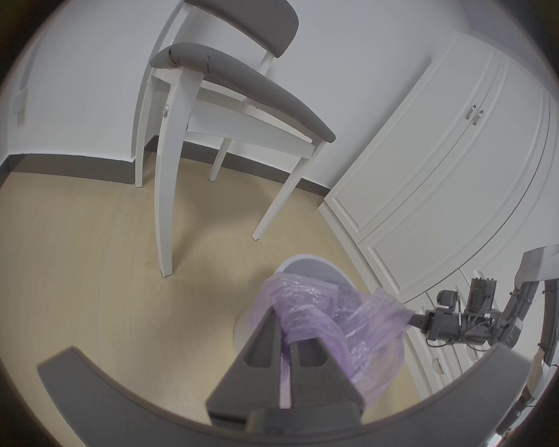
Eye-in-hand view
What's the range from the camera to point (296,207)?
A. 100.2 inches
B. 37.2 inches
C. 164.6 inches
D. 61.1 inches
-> B
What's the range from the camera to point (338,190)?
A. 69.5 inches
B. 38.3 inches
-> B
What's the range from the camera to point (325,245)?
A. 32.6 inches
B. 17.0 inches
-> A
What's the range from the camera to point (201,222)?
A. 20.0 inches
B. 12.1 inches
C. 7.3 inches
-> A
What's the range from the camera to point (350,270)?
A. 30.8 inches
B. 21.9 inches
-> A
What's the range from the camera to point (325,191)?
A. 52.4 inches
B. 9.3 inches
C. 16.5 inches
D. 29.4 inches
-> A
